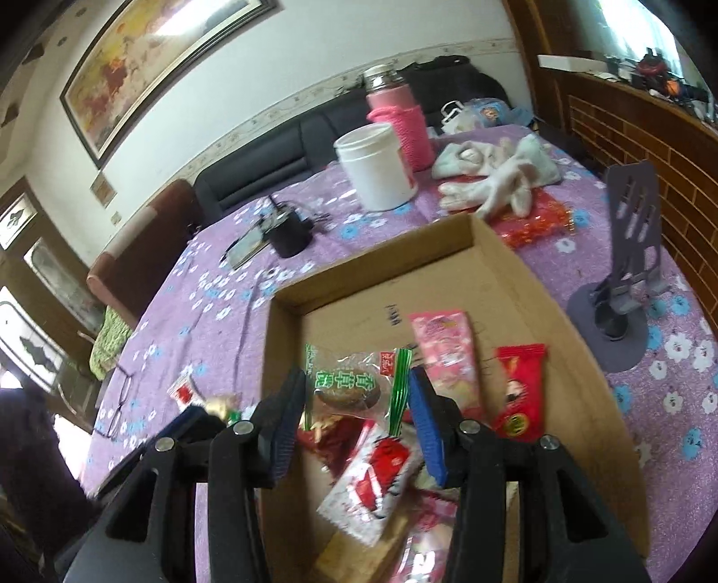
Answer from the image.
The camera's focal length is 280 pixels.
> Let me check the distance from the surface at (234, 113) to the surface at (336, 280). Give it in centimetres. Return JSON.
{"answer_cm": 167.5}
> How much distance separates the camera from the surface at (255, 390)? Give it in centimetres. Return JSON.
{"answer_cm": 24.5}
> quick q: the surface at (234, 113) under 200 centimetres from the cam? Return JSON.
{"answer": true}
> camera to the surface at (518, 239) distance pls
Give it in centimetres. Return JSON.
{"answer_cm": 22.2}
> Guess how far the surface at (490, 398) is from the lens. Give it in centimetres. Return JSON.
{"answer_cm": 15.5}
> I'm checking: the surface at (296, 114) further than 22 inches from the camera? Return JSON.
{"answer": true}
